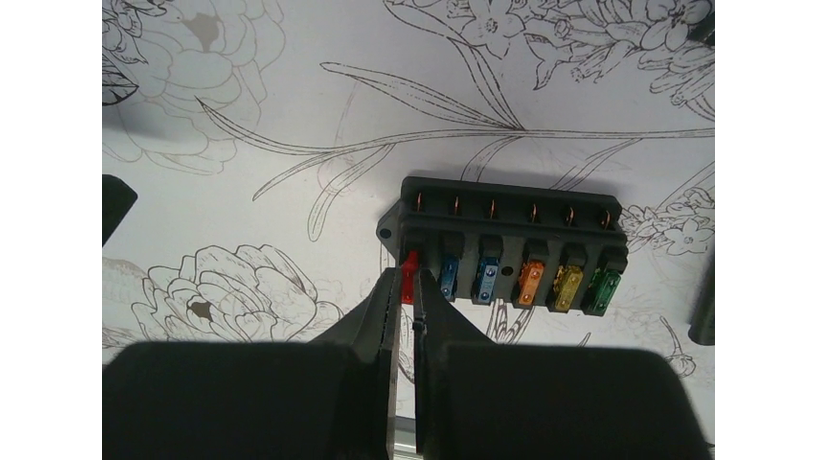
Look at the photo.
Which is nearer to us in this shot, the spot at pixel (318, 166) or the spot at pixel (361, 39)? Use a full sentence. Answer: Comparing the spot at pixel (318, 166) with the spot at pixel (361, 39), the nearer to the camera is the spot at pixel (361, 39).
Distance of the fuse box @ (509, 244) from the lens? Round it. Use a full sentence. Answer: Along the camera's viewing axis, the fuse box @ (509, 244) is 15 centimetres out.
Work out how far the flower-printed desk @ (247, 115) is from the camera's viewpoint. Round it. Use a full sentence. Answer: The range from the camera to the flower-printed desk @ (247, 115) is 16 centimetres.
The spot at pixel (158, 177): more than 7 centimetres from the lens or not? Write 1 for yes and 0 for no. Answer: 1
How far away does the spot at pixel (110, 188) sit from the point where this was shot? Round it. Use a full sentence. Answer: The picture puts the spot at pixel (110, 188) at a depth of 14 centimetres.
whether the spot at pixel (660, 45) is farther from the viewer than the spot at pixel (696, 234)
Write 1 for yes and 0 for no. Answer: 0
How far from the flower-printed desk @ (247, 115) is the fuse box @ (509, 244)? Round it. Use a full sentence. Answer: The vector from the fuse box @ (509, 244) to the flower-printed desk @ (247, 115) has a length of 12 centimetres.
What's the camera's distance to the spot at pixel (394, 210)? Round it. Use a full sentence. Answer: The depth of the spot at pixel (394, 210) is 17 centimetres.
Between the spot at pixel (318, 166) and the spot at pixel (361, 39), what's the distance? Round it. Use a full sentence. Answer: The vector from the spot at pixel (318, 166) to the spot at pixel (361, 39) has a length of 6 centimetres.
